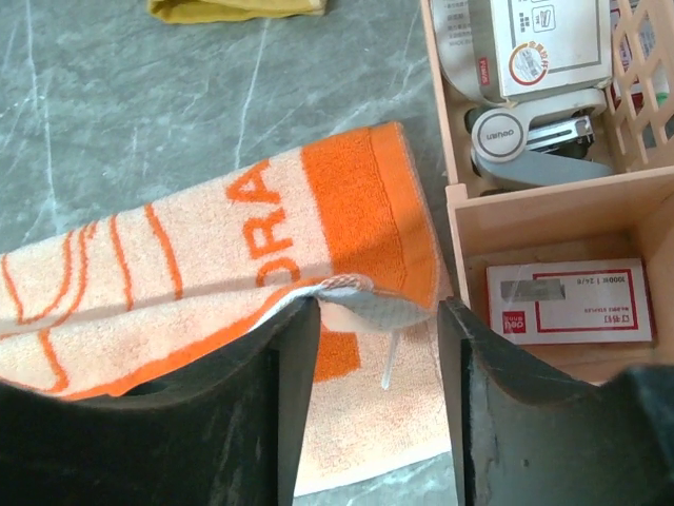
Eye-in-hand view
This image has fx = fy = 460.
<question>Please work out how wide the staple box @ x=569, y=302 is. Reply in plain English.</question>
<answer>Just about 3.6 centimetres.</answer>
<question>Which one's further back, the orange towel @ x=153, y=274 or the stapler @ x=532, y=137? Reply in plain English.</question>
<answer>Farther: the orange towel</answer>
<question>Compute the real length of the staple box @ x=569, y=302. Reply in plain English.</question>
<answer>My estimate is 6.8 centimetres.</answer>
